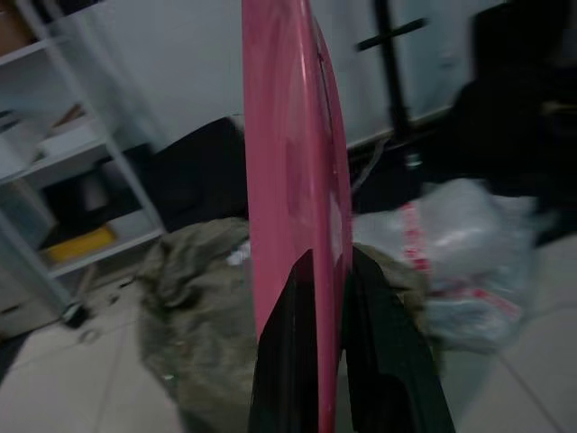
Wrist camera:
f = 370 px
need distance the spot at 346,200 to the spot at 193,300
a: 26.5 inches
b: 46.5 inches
a
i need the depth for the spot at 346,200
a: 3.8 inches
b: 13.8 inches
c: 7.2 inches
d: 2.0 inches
a
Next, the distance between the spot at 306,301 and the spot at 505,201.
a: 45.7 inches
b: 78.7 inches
a
